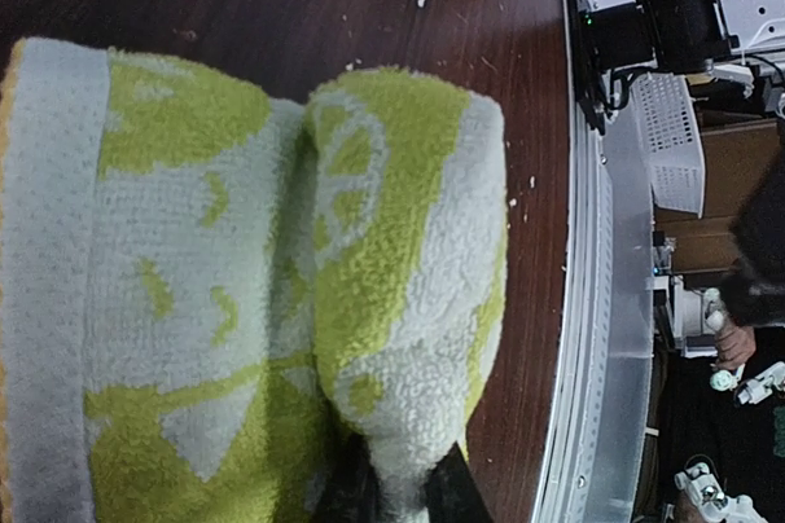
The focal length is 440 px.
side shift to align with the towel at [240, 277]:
2.7 centimetres to the left.
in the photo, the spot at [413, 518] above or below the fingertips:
Below.
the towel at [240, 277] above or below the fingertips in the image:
Above.
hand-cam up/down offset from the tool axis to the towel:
5.0 centimetres up.
